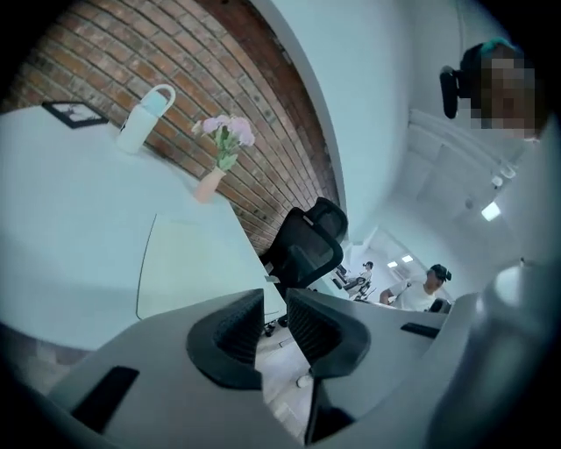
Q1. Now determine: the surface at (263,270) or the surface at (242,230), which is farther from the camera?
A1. the surface at (242,230)

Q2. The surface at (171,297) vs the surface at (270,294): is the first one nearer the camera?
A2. yes

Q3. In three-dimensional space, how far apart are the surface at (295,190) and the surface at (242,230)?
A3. 56.1cm

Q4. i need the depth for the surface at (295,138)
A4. 65.2cm

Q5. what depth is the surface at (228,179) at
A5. 61.1cm

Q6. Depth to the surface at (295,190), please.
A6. 92.9cm

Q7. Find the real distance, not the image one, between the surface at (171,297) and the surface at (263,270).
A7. 28.5cm

